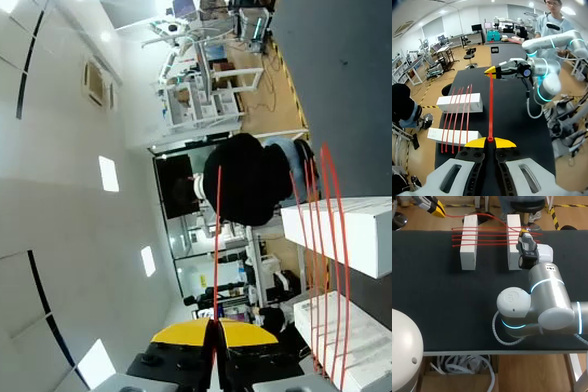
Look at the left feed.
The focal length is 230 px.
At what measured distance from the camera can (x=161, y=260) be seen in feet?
18.908

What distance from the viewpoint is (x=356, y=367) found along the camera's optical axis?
17.8cm

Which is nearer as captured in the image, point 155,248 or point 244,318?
point 244,318

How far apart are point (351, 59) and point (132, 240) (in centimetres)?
436.4

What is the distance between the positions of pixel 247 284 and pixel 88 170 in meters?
2.635

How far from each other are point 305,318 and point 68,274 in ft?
7.979

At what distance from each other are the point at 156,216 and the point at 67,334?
4.420 meters

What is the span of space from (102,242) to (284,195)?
102.86 inches

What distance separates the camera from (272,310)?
5.903 ft

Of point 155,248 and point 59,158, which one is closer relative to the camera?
point 59,158

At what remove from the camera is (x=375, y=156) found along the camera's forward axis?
249 mm

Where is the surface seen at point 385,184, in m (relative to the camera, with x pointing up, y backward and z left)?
(0.025, -0.237, -0.261)

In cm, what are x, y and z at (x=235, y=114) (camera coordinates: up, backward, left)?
(161.0, -425.1, -75.5)

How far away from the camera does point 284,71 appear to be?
2008 millimetres

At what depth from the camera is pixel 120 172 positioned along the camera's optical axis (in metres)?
4.290

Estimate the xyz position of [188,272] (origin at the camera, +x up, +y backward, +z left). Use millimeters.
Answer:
(-2088, -5995, 227)

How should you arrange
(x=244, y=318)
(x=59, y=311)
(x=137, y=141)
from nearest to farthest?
(x=59, y=311) → (x=244, y=318) → (x=137, y=141)

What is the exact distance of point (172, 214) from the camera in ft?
7.413

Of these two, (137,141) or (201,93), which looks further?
(137,141)

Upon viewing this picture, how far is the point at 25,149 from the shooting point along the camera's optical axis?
1.751m

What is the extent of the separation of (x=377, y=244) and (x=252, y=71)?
297.1 cm

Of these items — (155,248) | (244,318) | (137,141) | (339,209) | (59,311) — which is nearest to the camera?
(339,209)

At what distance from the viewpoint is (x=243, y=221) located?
1467mm
